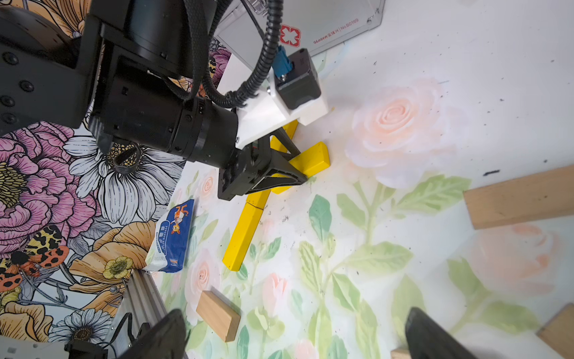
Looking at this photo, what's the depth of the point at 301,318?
23.8cm.

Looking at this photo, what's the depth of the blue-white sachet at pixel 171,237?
46.0cm.

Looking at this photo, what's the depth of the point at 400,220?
20.3cm.

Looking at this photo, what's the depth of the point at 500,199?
15.1cm.

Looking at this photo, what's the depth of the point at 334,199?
25.9cm.

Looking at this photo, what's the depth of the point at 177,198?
57.5cm.

